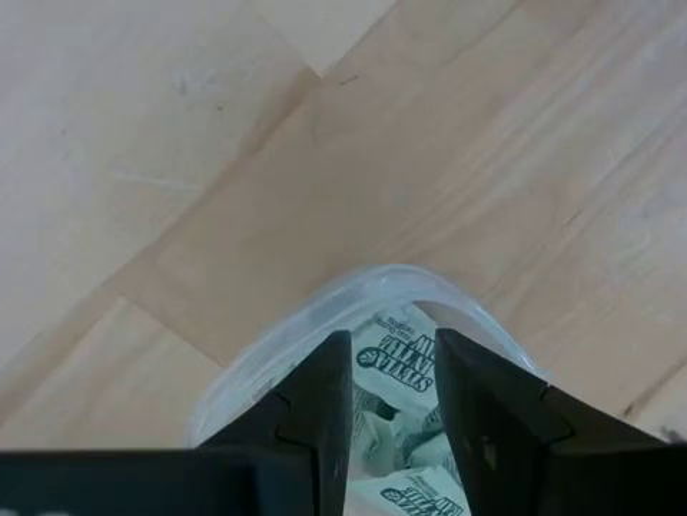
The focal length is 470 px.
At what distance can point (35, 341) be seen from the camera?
14.0cm

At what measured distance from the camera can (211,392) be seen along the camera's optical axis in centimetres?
15.6

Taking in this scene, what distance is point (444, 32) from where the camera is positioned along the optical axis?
13.4cm

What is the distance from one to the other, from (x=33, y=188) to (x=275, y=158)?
0.219 ft

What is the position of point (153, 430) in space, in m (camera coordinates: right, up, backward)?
(-0.065, -0.059, -0.156)

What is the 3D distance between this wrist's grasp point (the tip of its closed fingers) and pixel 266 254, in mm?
54

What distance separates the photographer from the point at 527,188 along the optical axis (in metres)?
0.154

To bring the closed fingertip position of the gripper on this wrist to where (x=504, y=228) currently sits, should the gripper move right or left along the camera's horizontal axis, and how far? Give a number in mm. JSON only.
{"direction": "right", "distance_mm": 44}

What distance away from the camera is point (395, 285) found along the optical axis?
15.2 cm

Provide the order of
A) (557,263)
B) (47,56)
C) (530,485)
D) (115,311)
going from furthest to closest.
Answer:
(557,263), (115,311), (47,56), (530,485)

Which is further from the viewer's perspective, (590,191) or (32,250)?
(590,191)

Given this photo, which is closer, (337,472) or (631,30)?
(337,472)

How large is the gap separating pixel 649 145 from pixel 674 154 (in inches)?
0.46

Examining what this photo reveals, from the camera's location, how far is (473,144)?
0.146 m

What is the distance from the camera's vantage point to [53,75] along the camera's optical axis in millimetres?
120

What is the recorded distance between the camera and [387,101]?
137mm

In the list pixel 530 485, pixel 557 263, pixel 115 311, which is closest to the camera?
pixel 530 485

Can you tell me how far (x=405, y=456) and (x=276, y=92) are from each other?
12.8 cm

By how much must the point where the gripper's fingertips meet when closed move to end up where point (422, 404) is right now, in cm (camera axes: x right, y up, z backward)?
(1.6, -3.0, -4.7)

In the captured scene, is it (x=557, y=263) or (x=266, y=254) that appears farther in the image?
(x=557, y=263)

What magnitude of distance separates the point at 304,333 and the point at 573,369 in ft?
0.361

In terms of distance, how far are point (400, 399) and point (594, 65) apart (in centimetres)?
12.5

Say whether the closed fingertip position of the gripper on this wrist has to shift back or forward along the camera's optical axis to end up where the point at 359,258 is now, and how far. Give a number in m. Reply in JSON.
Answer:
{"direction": "forward", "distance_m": 0.042}

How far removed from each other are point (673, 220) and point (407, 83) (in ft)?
0.375

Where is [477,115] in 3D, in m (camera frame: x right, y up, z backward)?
(0.042, 0.044, -0.144)

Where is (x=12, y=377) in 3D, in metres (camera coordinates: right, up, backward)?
(-0.103, -0.037, -0.142)

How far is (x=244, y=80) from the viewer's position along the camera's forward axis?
0.129 meters
